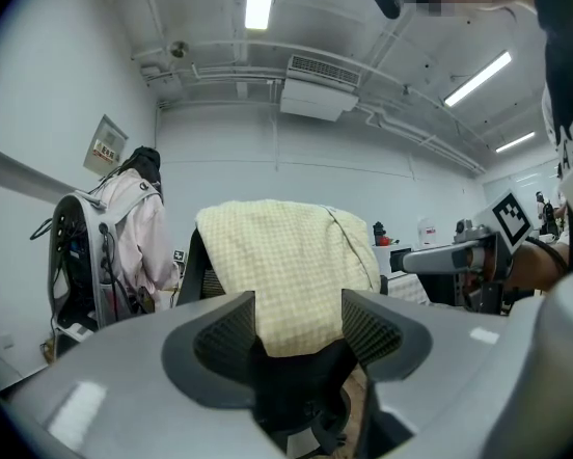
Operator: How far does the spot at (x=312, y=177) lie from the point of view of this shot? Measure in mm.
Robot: 2059mm
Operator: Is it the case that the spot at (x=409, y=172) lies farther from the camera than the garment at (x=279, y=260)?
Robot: yes
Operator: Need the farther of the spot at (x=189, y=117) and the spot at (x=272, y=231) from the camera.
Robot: the spot at (x=189, y=117)
